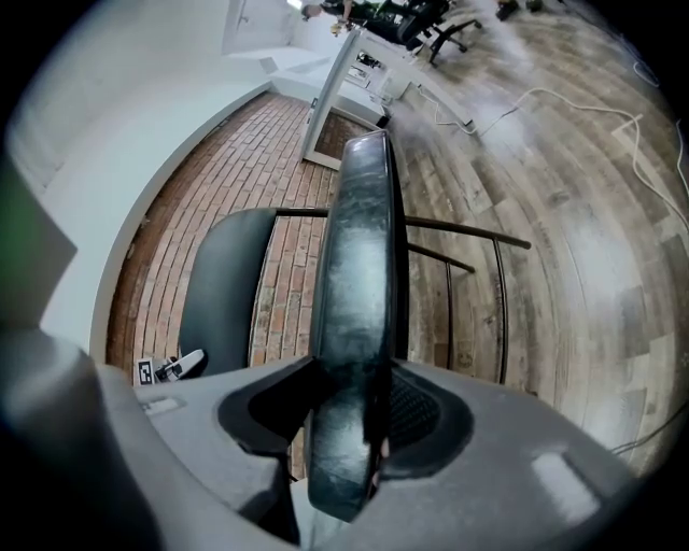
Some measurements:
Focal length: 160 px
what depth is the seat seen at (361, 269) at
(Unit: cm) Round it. approximately 10 cm
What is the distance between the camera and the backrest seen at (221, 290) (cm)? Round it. approximately 28 cm
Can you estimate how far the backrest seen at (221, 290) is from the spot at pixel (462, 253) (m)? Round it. approximately 0.85 m
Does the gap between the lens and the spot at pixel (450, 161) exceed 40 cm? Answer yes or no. yes
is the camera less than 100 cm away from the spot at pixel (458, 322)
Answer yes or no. yes
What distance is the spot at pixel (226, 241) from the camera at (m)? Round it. approximately 0.31 m
